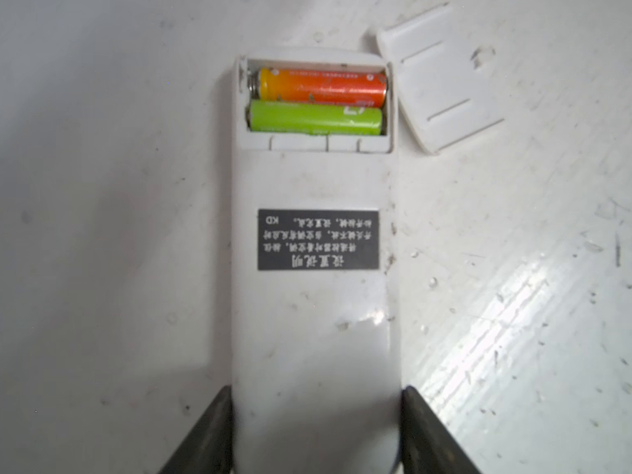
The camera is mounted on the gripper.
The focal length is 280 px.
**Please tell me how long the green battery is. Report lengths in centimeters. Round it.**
about 4 centimeters

